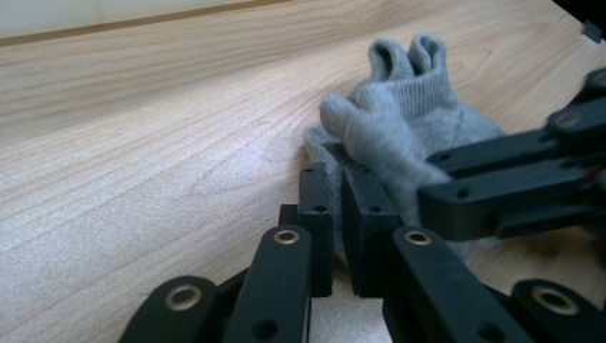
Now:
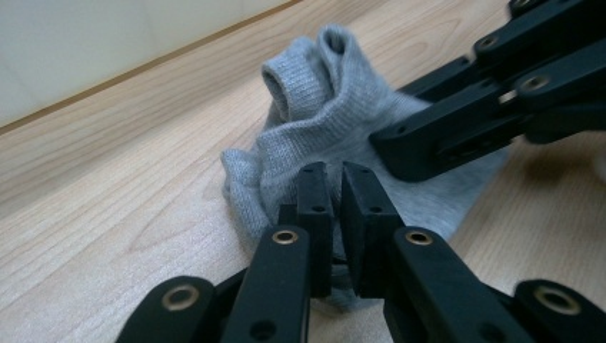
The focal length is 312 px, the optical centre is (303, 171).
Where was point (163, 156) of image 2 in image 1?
[224, 107]
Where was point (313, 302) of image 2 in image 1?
hidden
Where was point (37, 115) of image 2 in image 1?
[93, 29]
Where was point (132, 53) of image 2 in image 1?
out of view
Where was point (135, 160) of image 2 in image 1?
[195, 104]
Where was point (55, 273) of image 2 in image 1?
[112, 201]
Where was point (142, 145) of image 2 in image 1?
[202, 90]
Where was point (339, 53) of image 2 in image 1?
[437, 53]
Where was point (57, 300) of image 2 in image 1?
[116, 229]
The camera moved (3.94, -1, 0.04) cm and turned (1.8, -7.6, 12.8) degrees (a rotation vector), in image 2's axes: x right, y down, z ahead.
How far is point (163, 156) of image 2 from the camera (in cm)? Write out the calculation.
Match in image 1: (224, 107)
Lens distortion: small
Without the rotation = (224, 107) rotated by (-1.8, 7.6, -12.8) degrees = (256, 133)
Parallax in x = 256 - 163 = 93 px
Pixels from centre = 256 - 303 = -47 px
Depth = (focal length * move right - pixels from centre * move ahead) / parallax = (312 * 3.94 - (-47) * 0.04) / 93 = (1229.28 - (-1.88)) / 93 = 1231.16 / 93 = 13.2 cm
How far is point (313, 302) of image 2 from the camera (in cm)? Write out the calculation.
Match in image 1: hidden, so can't triangulate
Depth by eye ~ 9.3 cm
